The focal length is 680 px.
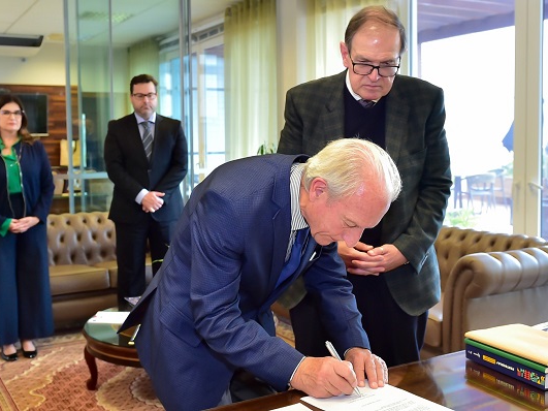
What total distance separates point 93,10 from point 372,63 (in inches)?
221

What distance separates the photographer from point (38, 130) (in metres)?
11.6

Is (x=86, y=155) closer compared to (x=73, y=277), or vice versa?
(x=73, y=277)

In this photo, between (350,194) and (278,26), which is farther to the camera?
(278,26)

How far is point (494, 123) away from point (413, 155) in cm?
305

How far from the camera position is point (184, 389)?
1693mm

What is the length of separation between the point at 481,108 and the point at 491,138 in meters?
0.25

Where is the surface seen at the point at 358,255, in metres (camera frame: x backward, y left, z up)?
(-2.07, -0.26, -0.15)

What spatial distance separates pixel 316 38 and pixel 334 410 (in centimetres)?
561

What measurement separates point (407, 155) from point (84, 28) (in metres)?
5.57

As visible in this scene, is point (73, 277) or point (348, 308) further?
point (73, 277)

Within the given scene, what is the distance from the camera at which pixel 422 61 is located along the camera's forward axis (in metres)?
5.66

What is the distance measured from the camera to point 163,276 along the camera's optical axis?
5.70 ft

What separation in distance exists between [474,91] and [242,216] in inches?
158

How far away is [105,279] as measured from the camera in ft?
17.3

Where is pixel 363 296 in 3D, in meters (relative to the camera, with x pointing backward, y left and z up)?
(-2.21, -0.29, -0.30)

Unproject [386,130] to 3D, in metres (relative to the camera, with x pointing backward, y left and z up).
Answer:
(-2.14, -0.36, 0.24)

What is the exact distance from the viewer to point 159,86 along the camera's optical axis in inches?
284

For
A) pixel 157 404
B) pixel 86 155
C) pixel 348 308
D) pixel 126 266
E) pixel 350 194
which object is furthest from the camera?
pixel 86 155

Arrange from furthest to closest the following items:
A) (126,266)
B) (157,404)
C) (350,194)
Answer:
(126,266)
(157,404)
(350,194)

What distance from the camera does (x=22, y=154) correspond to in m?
4.43

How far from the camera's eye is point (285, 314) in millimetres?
5375

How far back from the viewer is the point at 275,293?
1.75m
